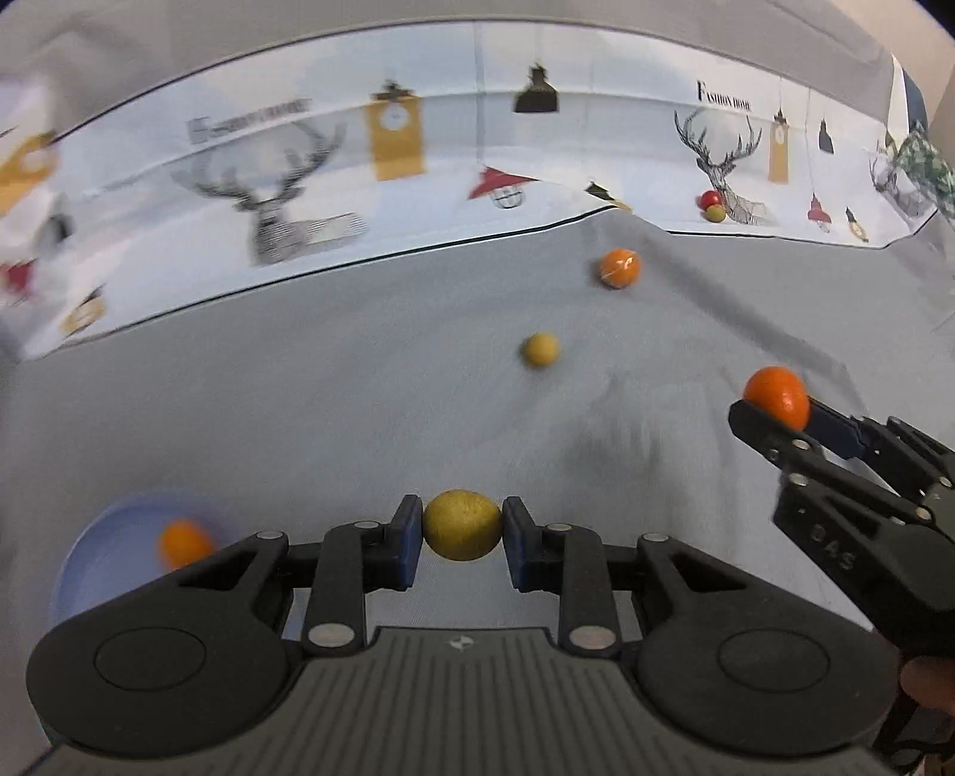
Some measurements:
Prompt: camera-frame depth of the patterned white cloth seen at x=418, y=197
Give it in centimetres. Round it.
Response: Roughly 44 centimetres

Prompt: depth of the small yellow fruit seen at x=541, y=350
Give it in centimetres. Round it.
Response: Roughly 33 centimetres

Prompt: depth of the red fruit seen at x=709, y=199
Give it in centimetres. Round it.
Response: Roughly 48 centimetres

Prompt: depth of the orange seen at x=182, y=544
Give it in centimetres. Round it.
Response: Roughly 22 centimetres

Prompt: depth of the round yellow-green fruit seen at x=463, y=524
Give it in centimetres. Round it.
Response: Roughly 13 centimetres

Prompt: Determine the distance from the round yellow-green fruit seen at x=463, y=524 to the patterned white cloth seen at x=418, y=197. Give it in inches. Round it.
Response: Roughly 16 inches

